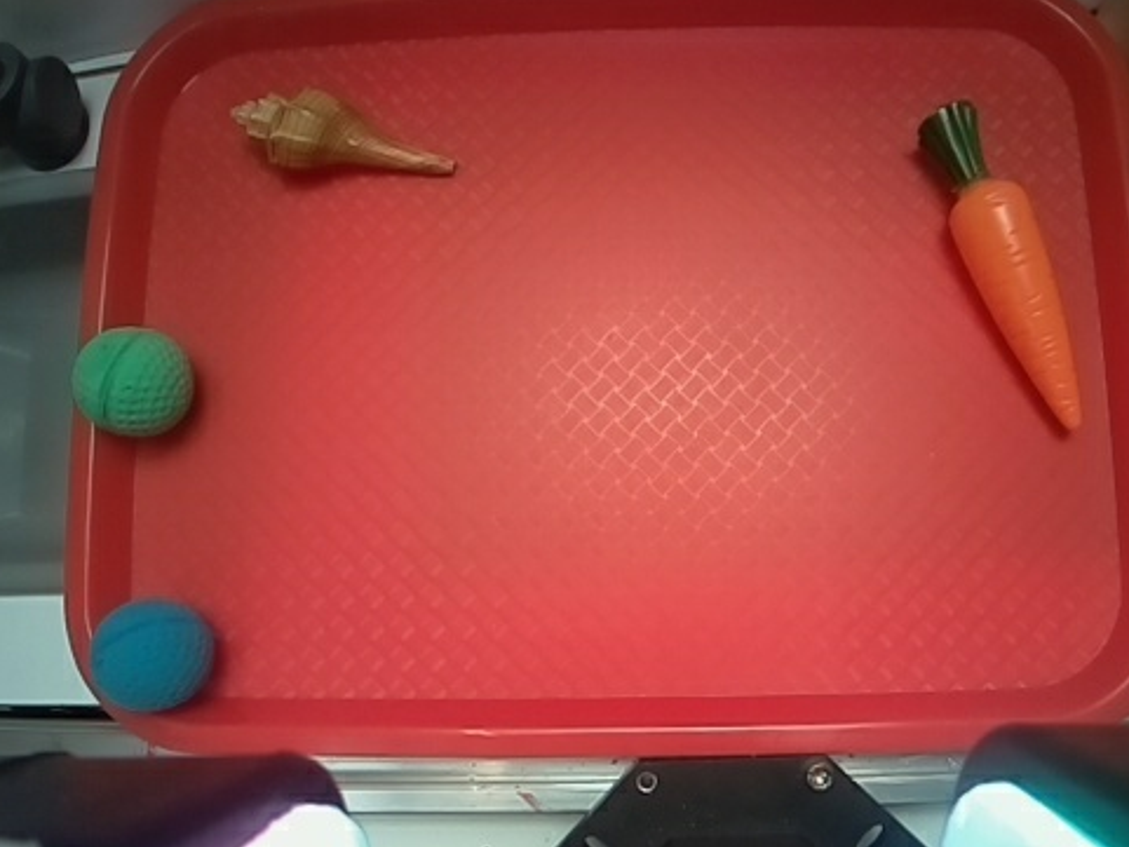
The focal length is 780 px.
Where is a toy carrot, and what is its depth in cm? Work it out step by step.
Pixel: (1012, 268)
Endpoints: (973, 280), (1046, 253)
Size in the image = √((1046 − 973)² + (280 − 253)²) = 78 px
Physical size ≈ 2.9 cm
Distance = focal length × physical size / size in the image = 780 × 2.9 / 78 = 29.0 cm
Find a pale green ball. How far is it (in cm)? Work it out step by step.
Pixel: (132, 383)
Endpoints: (73, 382), (193, 382)
Size in the image = 193 − 73 = 120 px
Physical size ≈ 4.5 cm
Distance = focal length × physical size / size in the image = 780 × 4.5 / 120 = 29.2 cm
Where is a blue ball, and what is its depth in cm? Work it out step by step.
Pixel: (151, 653)
Endpoints: (90, 655), (214, 655)
Size in the image = 214 − 90 = 124 px
Physical size ≈ 4.4 cm
Distance = focal length × physical size / size in the image = 780 × 4.4 / 124 = 27.7 cm
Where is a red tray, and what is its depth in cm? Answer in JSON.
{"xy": [641, 416], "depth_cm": 31.3}
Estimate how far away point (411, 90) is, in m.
0.33
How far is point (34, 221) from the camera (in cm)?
34.0
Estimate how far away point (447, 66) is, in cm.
32.9
